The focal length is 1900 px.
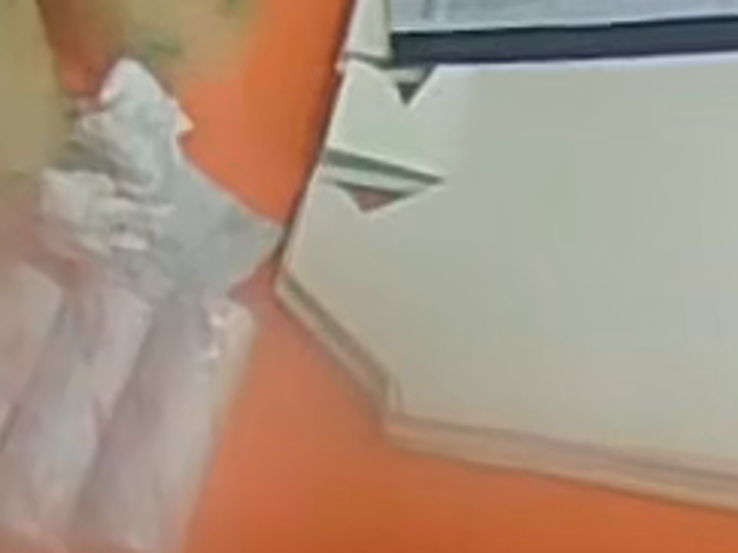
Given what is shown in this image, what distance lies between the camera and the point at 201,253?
0.791m

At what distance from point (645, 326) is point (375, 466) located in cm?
12.9

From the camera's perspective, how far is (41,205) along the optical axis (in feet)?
2.499

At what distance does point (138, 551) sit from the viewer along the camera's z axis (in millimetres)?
689

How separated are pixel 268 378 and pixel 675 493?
159 mm

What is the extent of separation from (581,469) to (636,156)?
145 mm

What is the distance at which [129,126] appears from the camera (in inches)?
31.23

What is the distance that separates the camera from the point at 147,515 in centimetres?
69.3

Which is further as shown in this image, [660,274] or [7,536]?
[660,274]

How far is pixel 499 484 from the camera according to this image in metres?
0.720

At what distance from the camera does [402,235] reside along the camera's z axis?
793 millimetres

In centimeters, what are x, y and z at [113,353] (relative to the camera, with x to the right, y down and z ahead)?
(-9.7, 3.0, 71.9)

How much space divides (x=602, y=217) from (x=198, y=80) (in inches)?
7.29

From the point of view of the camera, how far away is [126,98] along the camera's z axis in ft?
2.612

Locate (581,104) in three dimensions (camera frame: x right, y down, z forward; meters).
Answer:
(0.090, -0.072, 0.805)

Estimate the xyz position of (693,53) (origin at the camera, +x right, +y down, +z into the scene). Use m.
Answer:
(0.138, -0.095, 0.814)

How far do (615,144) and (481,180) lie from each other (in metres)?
0.057

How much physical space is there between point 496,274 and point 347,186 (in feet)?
0.237

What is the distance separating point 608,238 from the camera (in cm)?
77.9
